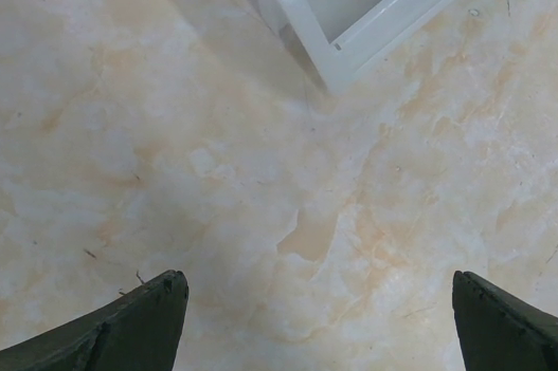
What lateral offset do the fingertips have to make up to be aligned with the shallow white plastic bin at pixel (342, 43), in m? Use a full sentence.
To line the gripper up with the shallow white plastic bin at pixel (342, 43), it needs to move 0.012 m to the right.
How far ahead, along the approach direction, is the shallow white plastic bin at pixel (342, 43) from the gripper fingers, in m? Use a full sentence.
Along the gripper's pointing direction, the shallow white plastic bin at pixel (342, 43) lies ahead of the fingertips by 0.134 m.
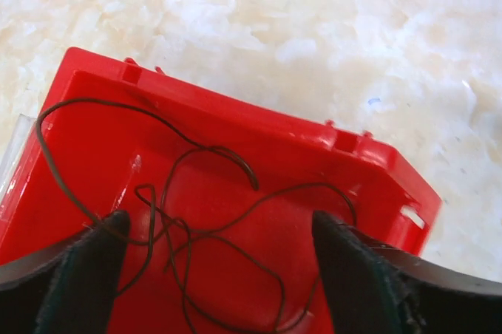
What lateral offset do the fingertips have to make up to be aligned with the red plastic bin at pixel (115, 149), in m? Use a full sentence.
To line the gripper up with the red plastic bin at pixel (115, 149), it needs to move 0.060 m to the left.
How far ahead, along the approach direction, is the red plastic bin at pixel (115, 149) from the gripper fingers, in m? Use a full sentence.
Along the gripper's pointing direction, the red plastic bin at pixel (115, 149) lies ahead of the fingertips by 0.049 m.
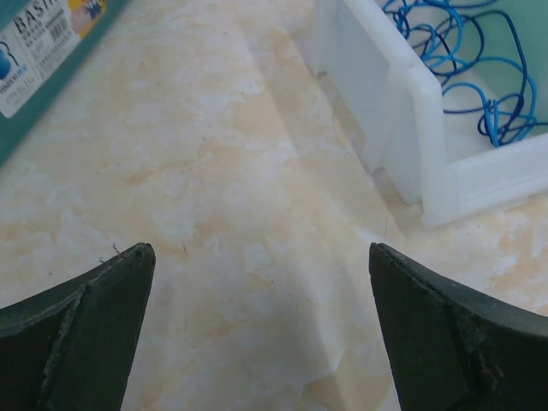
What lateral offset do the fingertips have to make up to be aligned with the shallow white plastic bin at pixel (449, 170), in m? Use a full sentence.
To line the gripper up with the shallow white plastic bin at pixel (449, 170), it needs to move 0.087 m to the right.
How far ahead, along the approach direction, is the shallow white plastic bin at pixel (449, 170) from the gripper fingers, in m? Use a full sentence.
Along the gripper's pointing direction, the shallow white plastic bin at pixel (449, 170) lies ahead of the fingertips by 0.040 m.
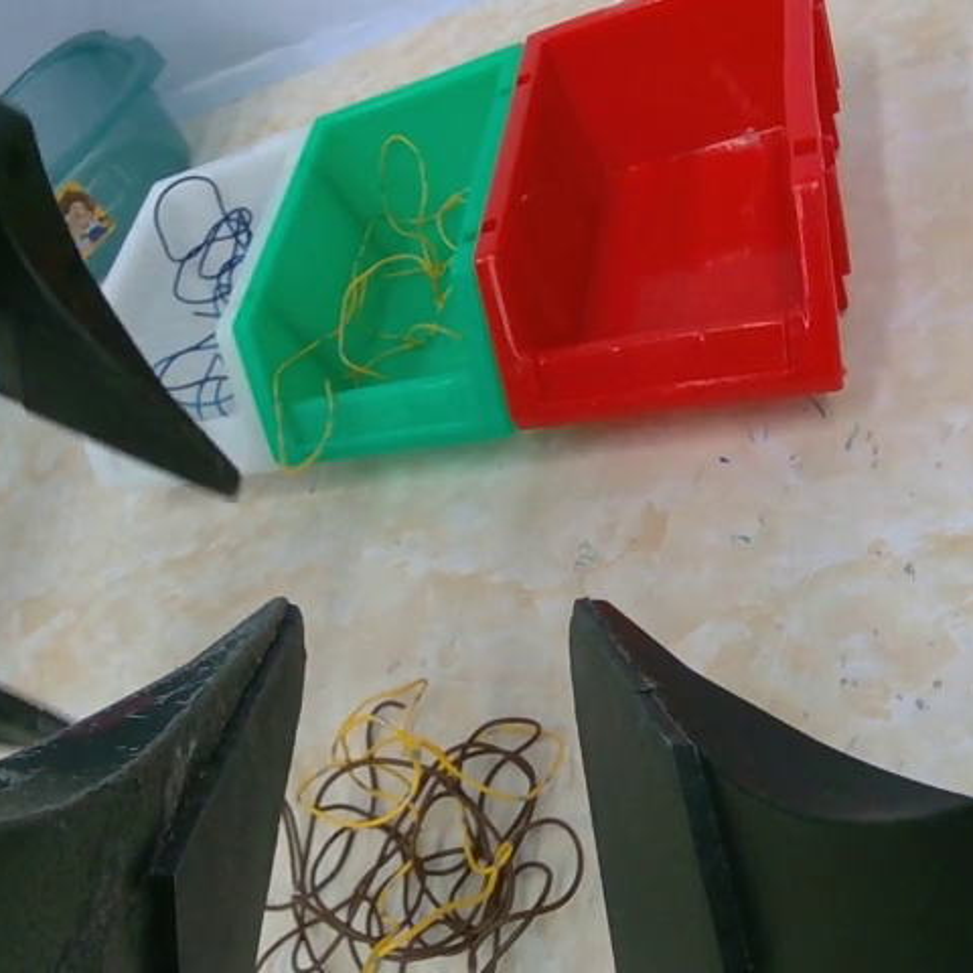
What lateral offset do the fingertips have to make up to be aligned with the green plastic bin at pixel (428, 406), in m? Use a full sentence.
To line the gripper up with the green plastic bin at pixel (428, 406), it needs to move 0.009 m to the left.
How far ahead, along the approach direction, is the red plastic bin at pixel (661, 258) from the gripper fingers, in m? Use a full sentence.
Along the gripper's pointing direction, the red plastic bin at pixel (661, 258) lies ahead of the fingertips by 0.251 m.
